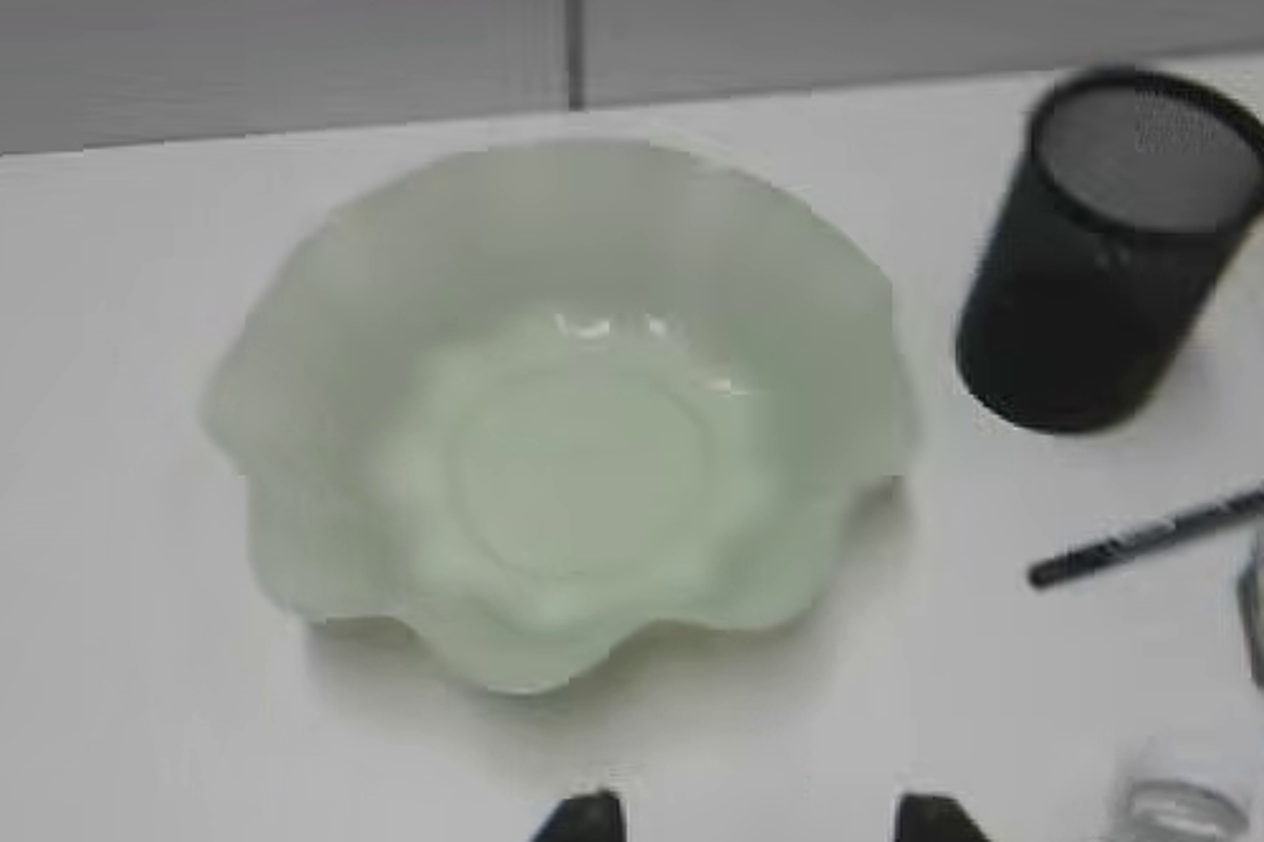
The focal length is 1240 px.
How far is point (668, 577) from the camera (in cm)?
40.5
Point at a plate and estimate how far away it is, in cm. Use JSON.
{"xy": [557, 408], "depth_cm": 44.3}
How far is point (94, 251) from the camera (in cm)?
46.9
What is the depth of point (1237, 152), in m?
0.402
